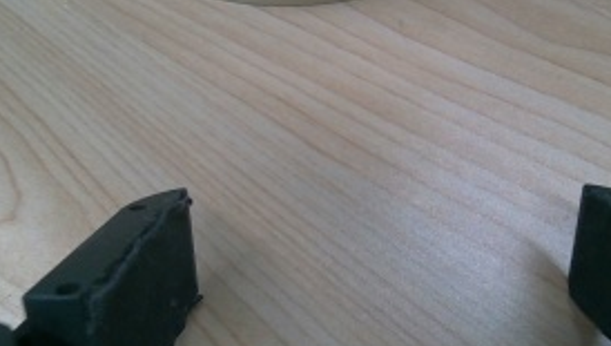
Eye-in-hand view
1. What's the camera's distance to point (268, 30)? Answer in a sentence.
Along the camera's viewing axis, point (268, 30) is 13.9 cm out.
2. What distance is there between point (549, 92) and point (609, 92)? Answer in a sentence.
Point (549, 92) and point (609, 92) are 1.6 cm apart.
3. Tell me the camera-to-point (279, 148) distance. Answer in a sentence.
The z-distance from the camera to point (279, 148) is 11.9 cm.
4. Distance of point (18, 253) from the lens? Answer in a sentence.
The range from the camera to point (18, 253) is 11.0 cm.
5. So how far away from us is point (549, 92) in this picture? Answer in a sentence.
The z-distance from the camera to point (549, 92) is 12.2 cm.
